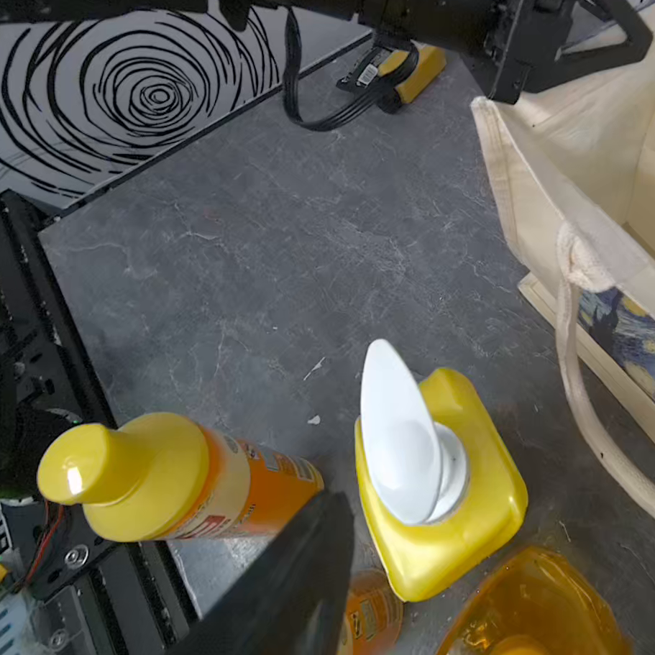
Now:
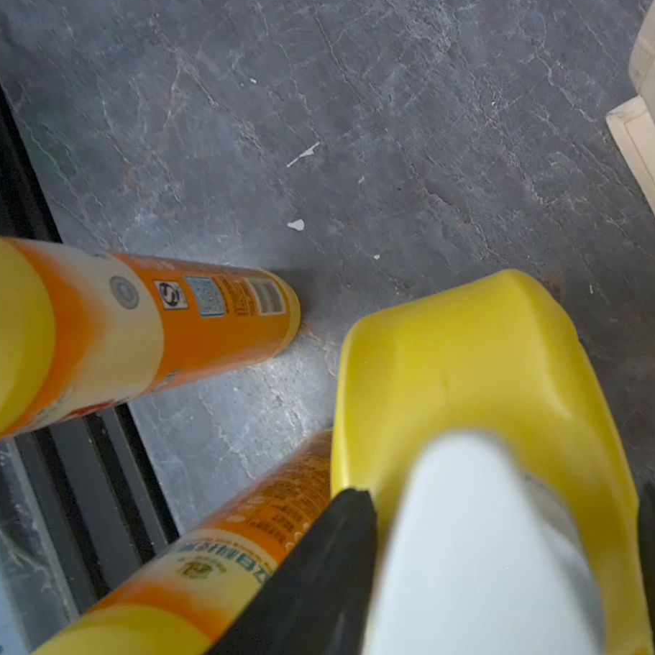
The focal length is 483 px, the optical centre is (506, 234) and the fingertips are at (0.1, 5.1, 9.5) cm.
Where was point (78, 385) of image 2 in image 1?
[211, 501]
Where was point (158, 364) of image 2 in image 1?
[246, 497]
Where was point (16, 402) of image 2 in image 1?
[187, 505]
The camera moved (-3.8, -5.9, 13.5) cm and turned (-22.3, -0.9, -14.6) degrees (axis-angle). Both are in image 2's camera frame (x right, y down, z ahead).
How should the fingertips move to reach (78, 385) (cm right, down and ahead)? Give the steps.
Same point in image 1: (211, 501)
Lens distortion: small, but non-square pixels can throw off triangulation
Depth by eye ≈ 13.9 cm
Right of the camera ≈ -12.3 cm
Down from the camera ≈ 4.0 cm
Offset = (right, down, depth) − fingertips = (-12.3, 4.0, 13.9) − (0.1, 5.1, 9.5) = (-12.4, -1.1, 4.4) cm
Would the fingertips close on that exact spot? no
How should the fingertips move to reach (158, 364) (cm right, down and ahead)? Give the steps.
Same point in image 1: (246, 497)
Lens distortion: small, but non-square pixels can throw off triangulation
Depth by eye ≈ 17.3 cm
Right of the camera ≈ -12.5 cm
Down from the camera ≈ 4.3 cm
Offset = (right, down, depth) − fingertips = (-12.5, 4.3, 17.3) − (0.1, 5.1, 9.5) = (-12.6, -0.8, 7.8) cm
Would the fingertips close on that exact spot? no
